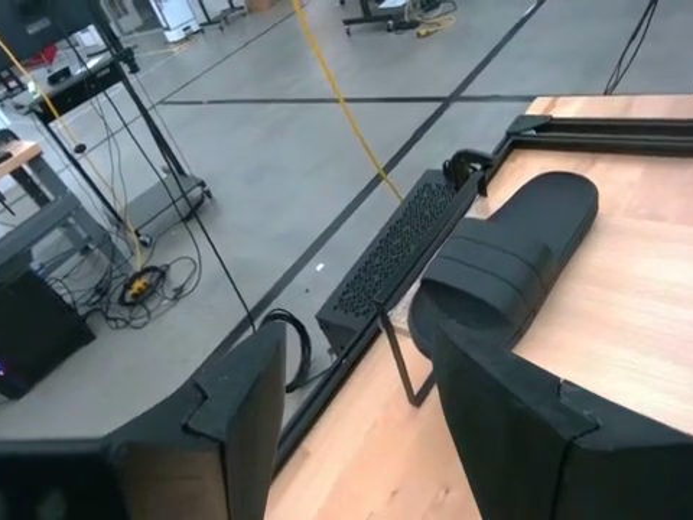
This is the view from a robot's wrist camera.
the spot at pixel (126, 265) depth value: 8.6 feet.
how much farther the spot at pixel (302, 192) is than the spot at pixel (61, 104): 1.6 feet.
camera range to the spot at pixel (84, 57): 7.3 feet.
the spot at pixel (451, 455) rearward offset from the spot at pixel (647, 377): 0.5 feet.
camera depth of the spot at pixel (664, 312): 1.2 feet.
